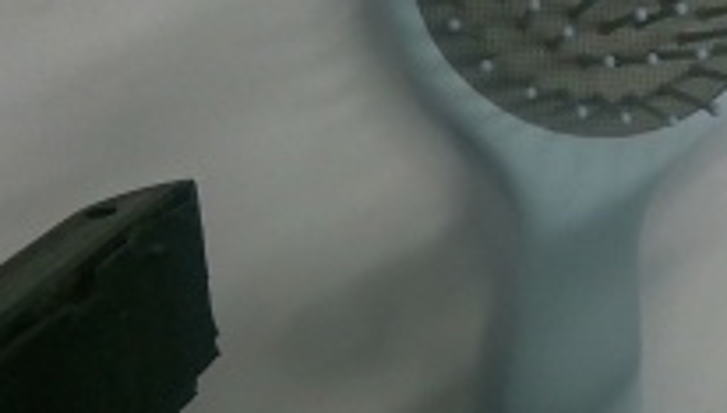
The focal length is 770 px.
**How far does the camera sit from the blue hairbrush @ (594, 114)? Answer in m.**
I'd say 0.124 meters.

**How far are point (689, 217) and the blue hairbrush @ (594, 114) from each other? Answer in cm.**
approx 3.3 centimeters

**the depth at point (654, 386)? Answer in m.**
It's roughly 0.139 meters from the lens.

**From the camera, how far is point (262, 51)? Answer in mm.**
It's roughly 146 millimeters from the lens.

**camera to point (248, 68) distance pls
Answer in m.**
Around 0.146 meters.

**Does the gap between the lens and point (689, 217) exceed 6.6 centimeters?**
Yes

